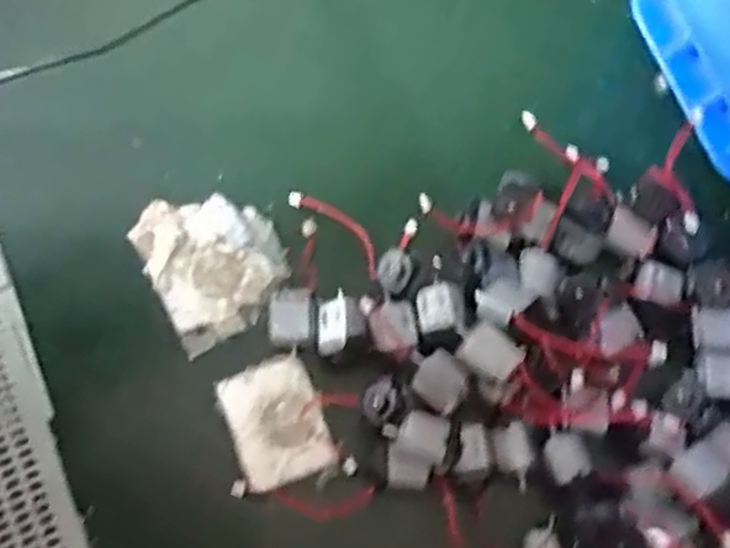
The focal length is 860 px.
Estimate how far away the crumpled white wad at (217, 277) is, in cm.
36.1
